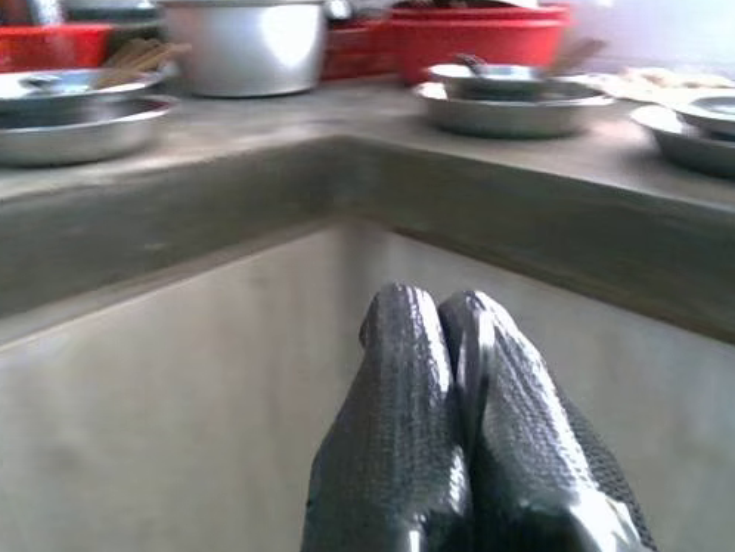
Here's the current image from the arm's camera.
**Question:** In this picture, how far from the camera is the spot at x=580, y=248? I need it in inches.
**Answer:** 16.5 inches.

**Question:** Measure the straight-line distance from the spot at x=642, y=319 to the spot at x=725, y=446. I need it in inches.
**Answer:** 4.0 inches.

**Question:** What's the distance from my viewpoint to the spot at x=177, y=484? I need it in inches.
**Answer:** 19.9 inches.

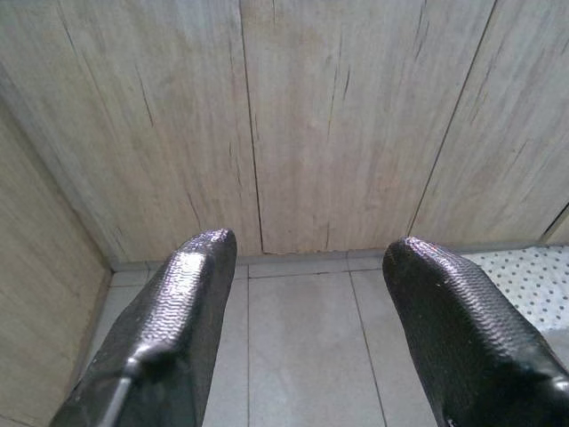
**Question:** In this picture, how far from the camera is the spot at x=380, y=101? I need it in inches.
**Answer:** 25.1 inches.

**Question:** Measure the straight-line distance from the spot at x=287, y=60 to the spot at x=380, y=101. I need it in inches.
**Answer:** 7.3 inches.

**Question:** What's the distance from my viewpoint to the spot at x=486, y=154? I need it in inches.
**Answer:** 29.6 inches.

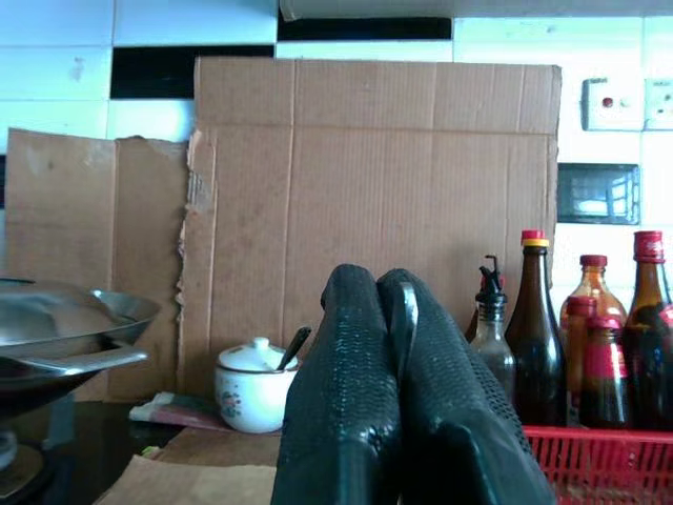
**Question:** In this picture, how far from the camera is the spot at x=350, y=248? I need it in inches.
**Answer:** 24.3 inches.

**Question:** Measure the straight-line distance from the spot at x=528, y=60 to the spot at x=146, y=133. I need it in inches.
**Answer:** 23.1 inches.

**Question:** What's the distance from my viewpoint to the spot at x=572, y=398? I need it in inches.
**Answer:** 17.5 inches.

